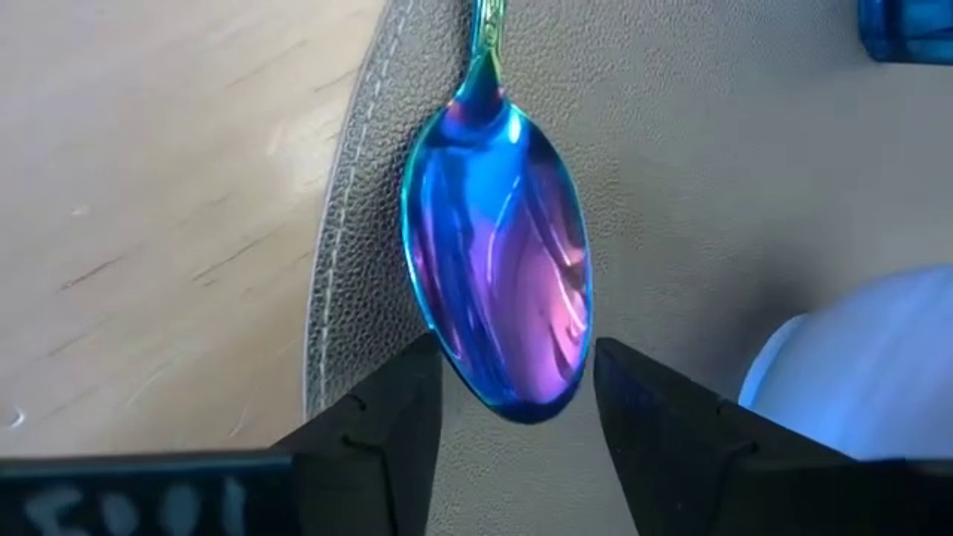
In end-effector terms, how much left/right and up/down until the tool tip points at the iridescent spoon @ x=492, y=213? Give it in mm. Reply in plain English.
You'd go 8 mm to the left and 35 mm up.

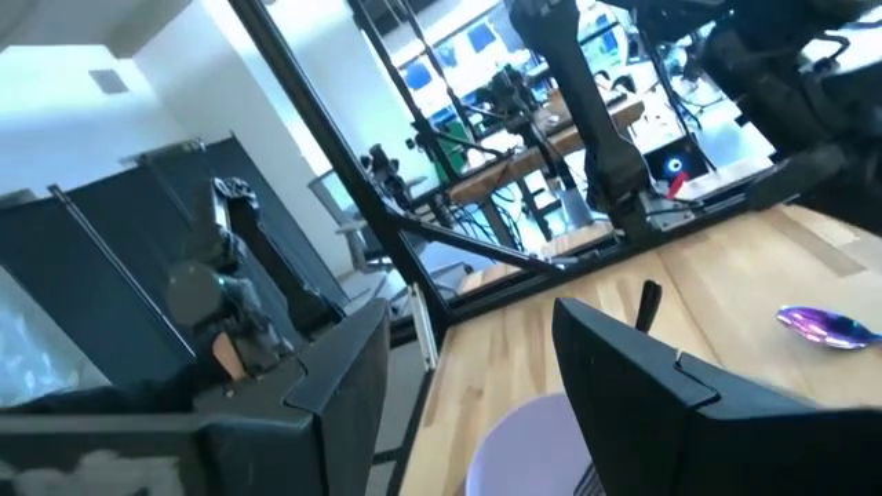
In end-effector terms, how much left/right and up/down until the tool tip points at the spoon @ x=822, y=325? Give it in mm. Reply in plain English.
You'd go 335 mm to the right and 154 mm down.

